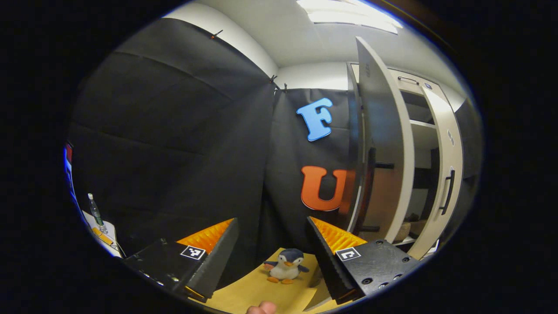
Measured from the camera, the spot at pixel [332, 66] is 1610 mm away.
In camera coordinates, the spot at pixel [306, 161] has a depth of 967 mm.
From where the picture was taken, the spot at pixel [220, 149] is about 653 mm away.
